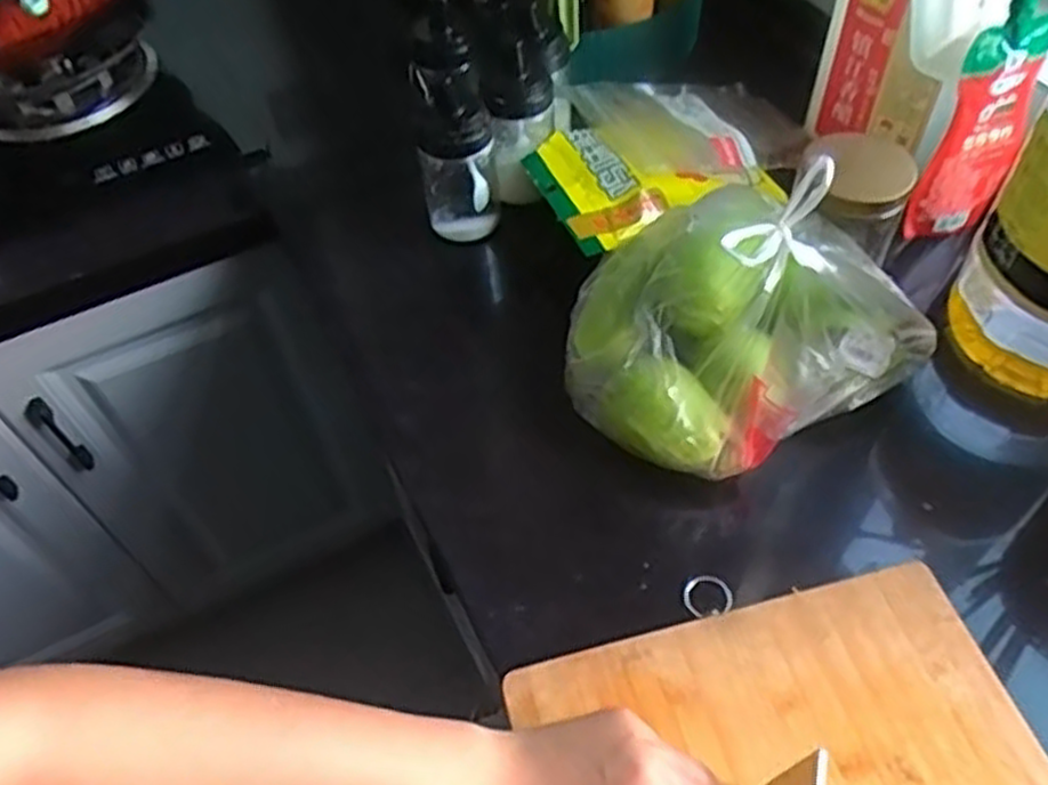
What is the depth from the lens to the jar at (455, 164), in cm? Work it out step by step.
Edges: (446, 73), (465, 243)
Physical size parallel to the image plane ≈ 14.3 cm
Size in pixels = √((465 − 446)² + (243 − 73)²) = 171 px
Focal length ≈ 860 px
Distance = focal length × physical size ÷ size in pixels = 860 × 14.3 ÷ 171 = 71.9 cm
